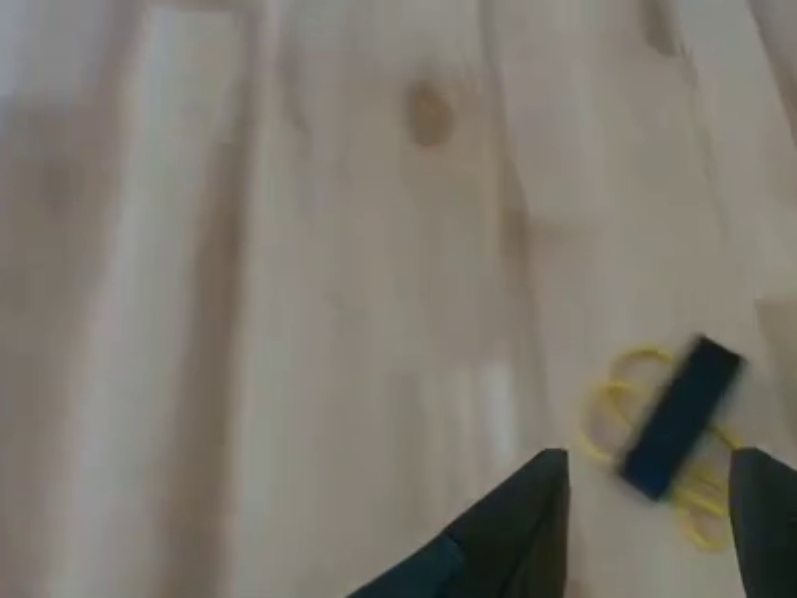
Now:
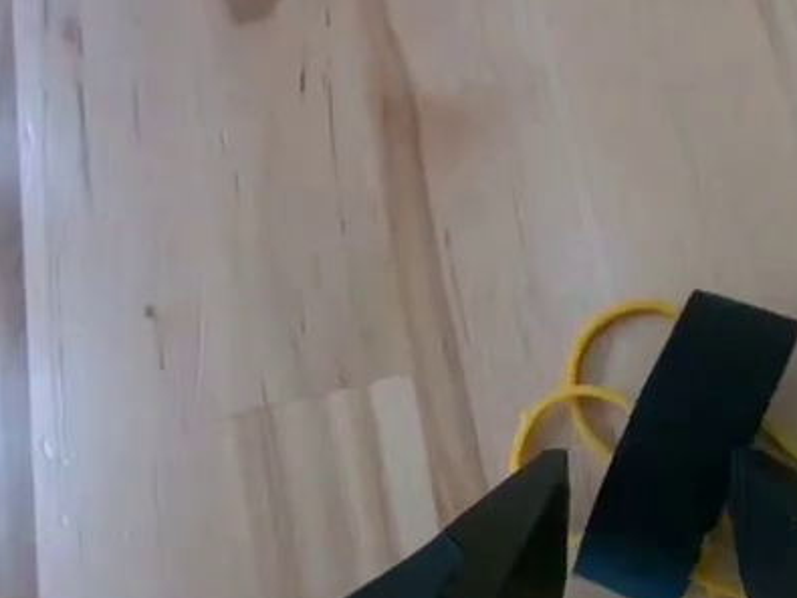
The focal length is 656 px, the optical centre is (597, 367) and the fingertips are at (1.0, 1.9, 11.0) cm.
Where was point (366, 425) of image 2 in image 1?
[478, 391]
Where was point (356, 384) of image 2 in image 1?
[472, 366]
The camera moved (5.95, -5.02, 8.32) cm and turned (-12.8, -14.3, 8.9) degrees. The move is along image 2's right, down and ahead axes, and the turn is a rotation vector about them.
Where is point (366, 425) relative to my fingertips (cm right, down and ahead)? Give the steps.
In image 1: (478, 391)
Lens distortion: small
Corrected for the turn = (478, 391) rotated by (12.8, 14.3, -8.9) degrees = (636, 249)
Disparity in x = 636 − 366 = 270 px
Pixels from centre = 636 − 597 = 39 px
Depth = (focal length × move right − pixels from centre × move ahead) ÷ disparity = (656 × 5.95 − 39 × 8.32) ÷ 270 = (3903.2 − 324.48) ÷ 270 = 3578.72 ÷ 270 = 13.3 cm
Right of the camera = (x − centre x) × depth ÷ focal length = (366 − 597) × 13.3 ÷ 656 = -4.7 cm
Down from the camera = (y − centre y) × depth ÷ focal length = (425 − 367) × 13.3 ÷ 656 = 1.2 cm
From the fingertips = (right, down, depth) − fingertips = (-4.7, 1.2, 13.3) − (1.0, 1.9, 11.0) = (-5.7, -0.7, 2.3) cm
Between the fingers? no
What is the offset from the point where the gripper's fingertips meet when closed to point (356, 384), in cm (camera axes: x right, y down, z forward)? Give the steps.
In image 1: (472, 366)
Lens distortion: small
Corrected for the turn = (472, 366) rotated by (12.8, 14.3, -8.9) degrees = (626, 225)
Disparity in x = 626 − 356 = 270 px
Pixels from centre = 626 − 597 = 29 px
Depth = (focal length × move right − pixels from centre × move ahead) ÷ disparity = (656 × 5.95 − 29 × 8.32) ÷ 270 = (3903.2 − 241.28) ÷ 270 = 3661.92 ÷ 270 = 13.6 cm
Right of the camera = (x − centre x) × depth ÷ focal length = (356 − 597) × 13.6 ÷ 656 = -5.0 cm
Down from the camera = (y − centre y) × depth ÷ focal length = (384 − 367) × 13.6 ÷ 656 = 0.4 cm
From the fingertips = (right, down, depth) − fingertips = (-5.0, 0.4, 13.6) − (1.0, 1.9, 11.0) = (-6.0, -1.5, 2.6) cm
Between the fingers? no
